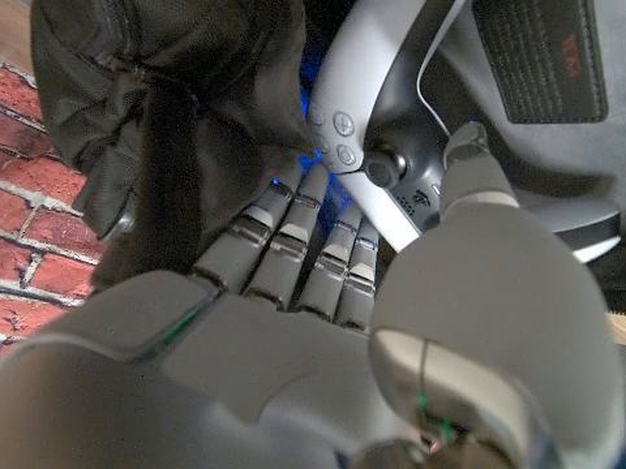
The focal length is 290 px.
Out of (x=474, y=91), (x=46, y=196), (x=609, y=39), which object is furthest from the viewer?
(x=46, y=196)

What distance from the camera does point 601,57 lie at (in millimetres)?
95

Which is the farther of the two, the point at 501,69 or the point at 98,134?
the point at 98,134

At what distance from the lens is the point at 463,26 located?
0.399 feet

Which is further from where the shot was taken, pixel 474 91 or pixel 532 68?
pixel 474 91

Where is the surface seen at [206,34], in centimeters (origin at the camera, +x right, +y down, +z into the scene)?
(-4.4, -7.8, 13.1)

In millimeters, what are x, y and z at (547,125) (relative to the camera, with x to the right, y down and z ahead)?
(120, -52, 136)

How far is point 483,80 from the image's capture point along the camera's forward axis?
0.138 meters

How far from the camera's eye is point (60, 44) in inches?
7.02

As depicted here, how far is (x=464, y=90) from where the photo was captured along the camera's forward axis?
14.7 cm

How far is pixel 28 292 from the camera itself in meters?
0.532

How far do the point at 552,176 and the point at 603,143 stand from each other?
3.2 centimetres

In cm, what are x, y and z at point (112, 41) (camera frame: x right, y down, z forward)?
(-9.1, -8.2, 14.9)

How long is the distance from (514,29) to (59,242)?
68.3 centimetres

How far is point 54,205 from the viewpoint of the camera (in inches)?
22.06

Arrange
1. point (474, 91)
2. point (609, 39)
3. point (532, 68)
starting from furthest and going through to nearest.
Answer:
1. point (474, 91)
2. point (532, 68)
3. point (609, 39)

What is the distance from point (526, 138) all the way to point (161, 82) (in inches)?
7.59

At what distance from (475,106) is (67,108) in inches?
10.16

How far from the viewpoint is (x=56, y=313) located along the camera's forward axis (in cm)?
54.5

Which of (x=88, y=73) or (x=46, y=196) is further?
(x=46, y=196)

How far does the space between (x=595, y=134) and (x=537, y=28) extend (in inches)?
2.40

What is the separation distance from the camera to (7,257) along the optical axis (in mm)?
532

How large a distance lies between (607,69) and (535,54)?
0.025 m
